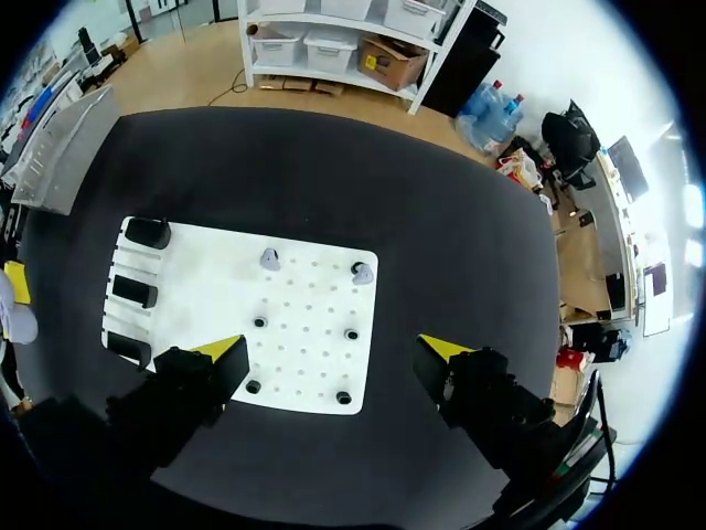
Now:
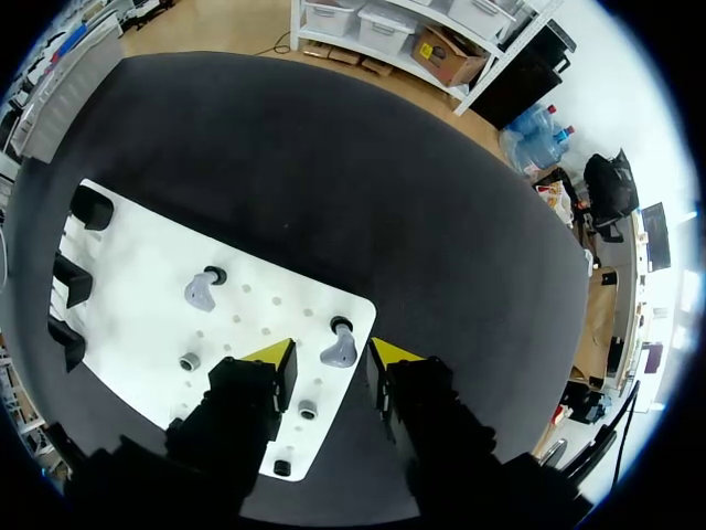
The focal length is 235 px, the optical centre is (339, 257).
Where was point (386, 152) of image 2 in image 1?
[359, 162]
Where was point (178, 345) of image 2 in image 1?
[245, 313]
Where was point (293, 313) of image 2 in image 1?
[327, 268]
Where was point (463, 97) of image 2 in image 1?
[414, 97]
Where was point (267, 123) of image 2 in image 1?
[276, 157]
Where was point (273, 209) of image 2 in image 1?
[297, 210]
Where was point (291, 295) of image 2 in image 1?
[323, 258]
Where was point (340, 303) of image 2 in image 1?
[354, 256]
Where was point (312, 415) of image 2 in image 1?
[356, 335]
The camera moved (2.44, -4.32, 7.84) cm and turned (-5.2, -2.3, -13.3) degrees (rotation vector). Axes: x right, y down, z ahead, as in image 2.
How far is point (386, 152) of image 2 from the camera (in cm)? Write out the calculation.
Same point in image 1: (359, 162)
Lens distortion: too large to triangulate
Estimated depth ≈ 16.2 cm
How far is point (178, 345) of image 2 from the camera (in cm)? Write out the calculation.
Same point in image 1: (245, 313)
Lens distortion: too large to triangulate
Estimated depth ≈ 11.8 cm
